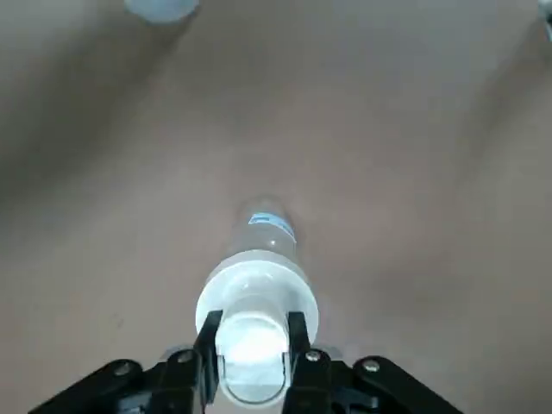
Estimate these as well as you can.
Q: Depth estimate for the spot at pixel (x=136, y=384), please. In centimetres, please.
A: 10.3
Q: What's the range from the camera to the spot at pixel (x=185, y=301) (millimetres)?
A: 398
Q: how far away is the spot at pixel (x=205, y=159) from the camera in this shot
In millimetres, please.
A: 380
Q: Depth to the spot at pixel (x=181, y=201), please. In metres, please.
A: 0.383
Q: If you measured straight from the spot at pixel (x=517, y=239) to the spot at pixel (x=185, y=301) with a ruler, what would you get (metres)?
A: 0.419
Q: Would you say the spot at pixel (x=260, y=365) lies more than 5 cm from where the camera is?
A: yes
